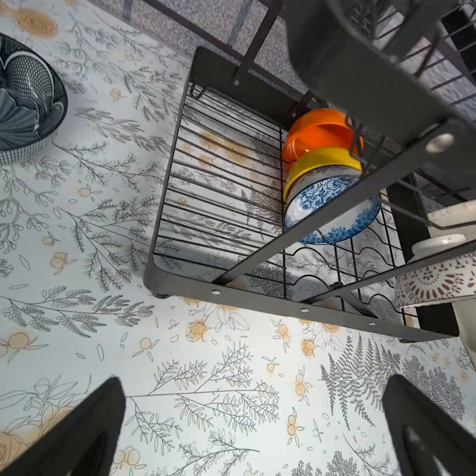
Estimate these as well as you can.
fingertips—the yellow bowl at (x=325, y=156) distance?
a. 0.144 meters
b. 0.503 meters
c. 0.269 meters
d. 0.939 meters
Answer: c. 0.269 meters
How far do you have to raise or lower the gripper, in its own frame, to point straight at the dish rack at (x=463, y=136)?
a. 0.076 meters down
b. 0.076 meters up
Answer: b. 0.076 meters up
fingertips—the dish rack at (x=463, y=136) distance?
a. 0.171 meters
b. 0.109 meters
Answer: b. 0.109 meters
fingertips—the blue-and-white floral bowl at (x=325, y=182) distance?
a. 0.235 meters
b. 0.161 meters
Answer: a. 0.235 meters
